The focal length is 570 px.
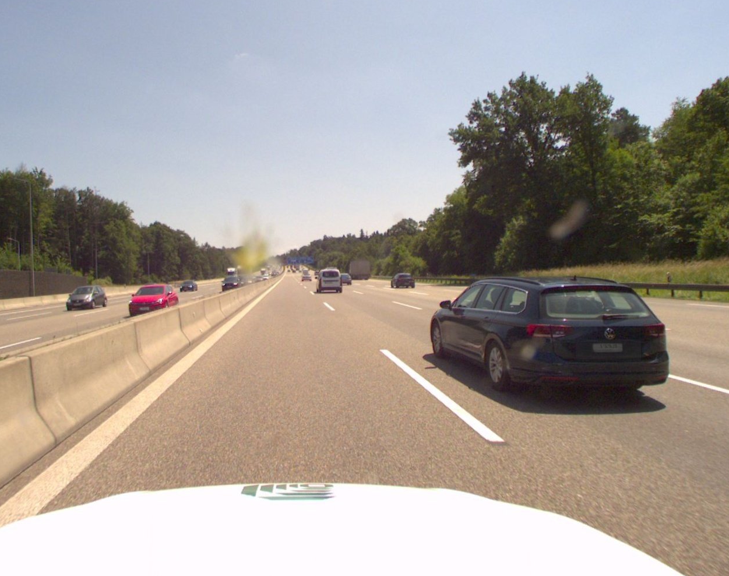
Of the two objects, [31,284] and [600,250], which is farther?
[600,250]

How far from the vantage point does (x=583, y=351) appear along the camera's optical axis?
18.6 feet

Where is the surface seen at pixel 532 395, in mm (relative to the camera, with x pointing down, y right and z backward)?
(1146, 1751, -6547)

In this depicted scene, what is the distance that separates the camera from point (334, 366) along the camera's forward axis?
914cm

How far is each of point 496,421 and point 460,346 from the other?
303cm

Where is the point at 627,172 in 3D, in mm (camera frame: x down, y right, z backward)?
(-11615, 25767, -61404)

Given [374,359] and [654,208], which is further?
[654,208]

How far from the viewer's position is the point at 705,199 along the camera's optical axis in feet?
160

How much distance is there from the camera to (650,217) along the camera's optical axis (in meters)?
55.8

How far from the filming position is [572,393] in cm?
573

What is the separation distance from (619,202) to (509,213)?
18.0 meters

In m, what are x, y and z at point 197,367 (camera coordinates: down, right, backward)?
(1.27, -2.75, -8.87)

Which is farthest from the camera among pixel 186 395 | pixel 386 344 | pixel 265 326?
pixel 265 326

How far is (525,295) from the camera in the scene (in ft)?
23.6

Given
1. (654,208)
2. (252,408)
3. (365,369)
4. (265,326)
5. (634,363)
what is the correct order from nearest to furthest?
(634,363) < (252,408) < (365,369) < (265,326) < (654,208)

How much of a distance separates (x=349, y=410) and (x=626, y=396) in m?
2.61

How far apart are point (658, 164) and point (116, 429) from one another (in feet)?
205

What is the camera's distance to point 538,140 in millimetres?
69359

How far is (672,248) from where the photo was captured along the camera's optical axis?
54346 mm

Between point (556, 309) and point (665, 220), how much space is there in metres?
55.3

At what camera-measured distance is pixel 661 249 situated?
2184 inches

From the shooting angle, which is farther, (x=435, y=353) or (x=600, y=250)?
(x=600, y=250)

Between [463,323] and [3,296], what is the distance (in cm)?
5318
